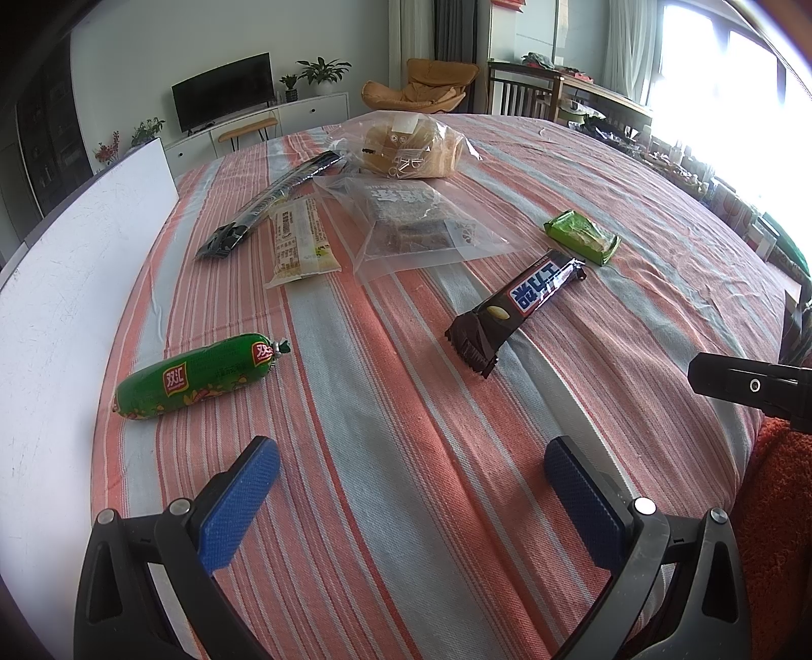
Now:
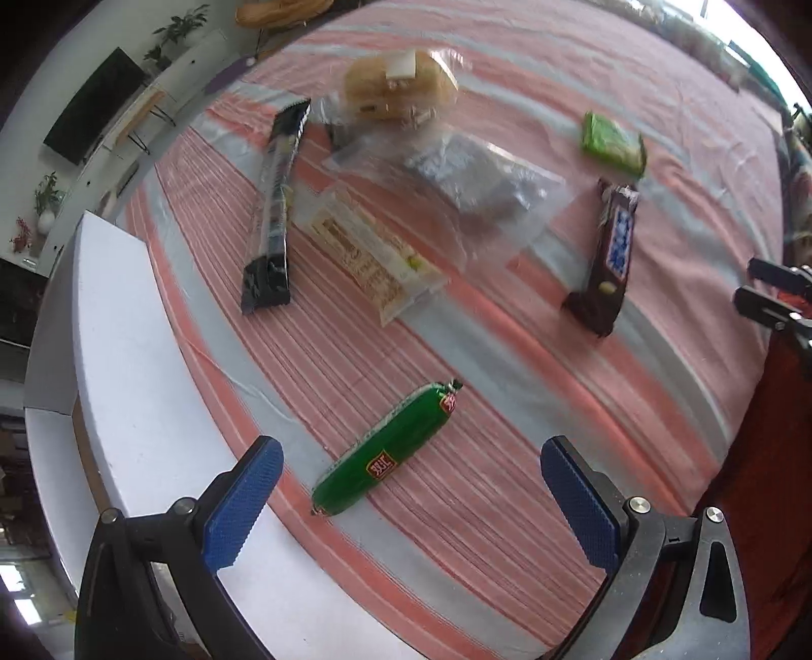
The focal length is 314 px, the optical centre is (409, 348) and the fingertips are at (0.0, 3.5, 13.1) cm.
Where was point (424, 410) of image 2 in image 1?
[237, 348]
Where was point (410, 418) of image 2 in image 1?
[221, 351]
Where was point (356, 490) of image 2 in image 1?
[147, 399]
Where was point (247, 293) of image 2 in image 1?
[206, 244]
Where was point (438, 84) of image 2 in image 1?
[428, 146]
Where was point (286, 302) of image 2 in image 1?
[223, 258]
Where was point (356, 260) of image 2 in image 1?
[283, 239]
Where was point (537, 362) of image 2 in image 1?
[383, 372]
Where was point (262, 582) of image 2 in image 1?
[33, 452]
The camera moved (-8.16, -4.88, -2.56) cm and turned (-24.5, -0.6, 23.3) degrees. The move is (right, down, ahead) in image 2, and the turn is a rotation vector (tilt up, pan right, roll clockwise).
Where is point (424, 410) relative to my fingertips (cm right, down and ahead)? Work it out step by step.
In image 1: (237, 348)
Lens distortion: large, but it has little effect on this depth
Without the rotation = (237, 348) rotated by (24.5, 0.6, -23.3) degrees = (220, 284)
Shift in x = 220 - 424 = -204 px
Pixels from centre = 220 - 409 = -189 px
Depth = (focal length × move right - pixels from centre × move ahead) / shift = (314 × (-8.16) - (-189) × (-2.56)) / (-204) = (-2562.24 - 483.84) / (-204) = -3046.08 / (-204) = 14.9 cm
Right of the camera = (x - centre x) × depth / focal length = (424 - 409) × 14.9 / 314 = 0.7 cm
Down from the camera = (y - centre y) × depth / focal length = (410 - 348) × 14.9 / 314 = 2.9 cm
Offset = (right, down, depth) - fingertips = (0.7, 2.9, 14.9) - (0.0, 3.5, 13.1) = (0.7, -0.6, 1.8) cm
Is that point where the fingertips would close? no
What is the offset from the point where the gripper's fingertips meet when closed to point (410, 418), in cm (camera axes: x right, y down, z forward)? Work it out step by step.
In image 1: (221, 351)
Lens distortion: too large to triangulate
Estimated depth ≈ 14.1 cm
Right of the camera = (x - centre x) × depth / focal length = (410 - 409) × 14.1 / 314 = 0.0 cm
Down from the camera = (y - centre y) × depth / focal length = (418 - 348) × 14.1 / 314 = 3.1 cm
Offset = (right, down, depth) - fingertips = (0.0, 3.1, 14.1) - (0.0, 3.5, 13.1) = (0.0, -0.4, 1.0) cm
Is that point where the fingertips would close? maybe
